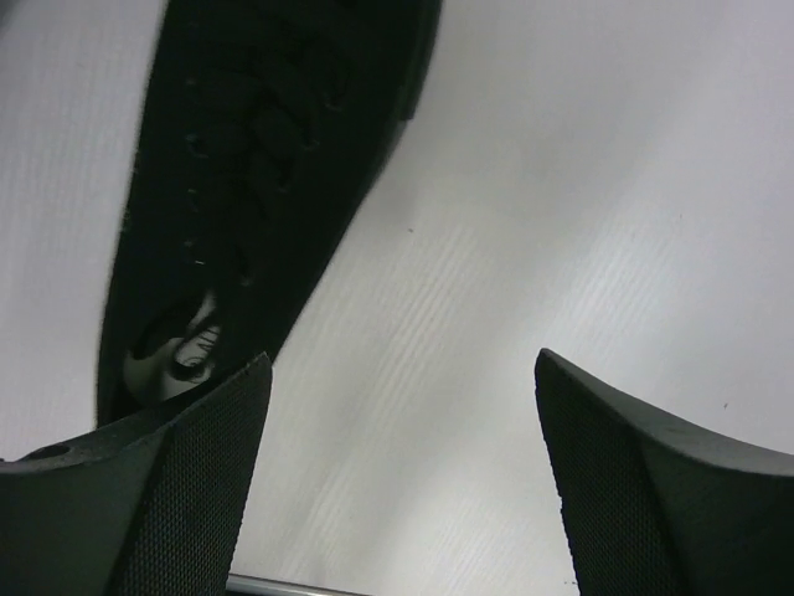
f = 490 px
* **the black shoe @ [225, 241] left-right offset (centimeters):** 7.2 left
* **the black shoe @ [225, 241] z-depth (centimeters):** 20.1
